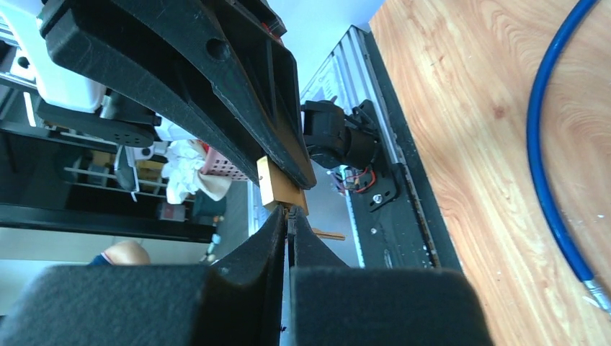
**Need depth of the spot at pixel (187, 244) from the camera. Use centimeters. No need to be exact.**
439 centimeters from the camera.

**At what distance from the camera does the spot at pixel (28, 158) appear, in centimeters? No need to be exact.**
It's roughly 400 centimeters from the lens.

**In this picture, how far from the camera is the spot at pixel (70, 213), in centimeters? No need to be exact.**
It's about 382 centimeters away.

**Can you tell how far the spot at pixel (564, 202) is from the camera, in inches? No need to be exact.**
The camera is 11 inches from the spot at pixel (564, 202).

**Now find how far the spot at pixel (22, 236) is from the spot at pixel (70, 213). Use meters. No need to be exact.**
approx 0.49 meters

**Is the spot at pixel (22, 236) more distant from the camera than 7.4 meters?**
No.

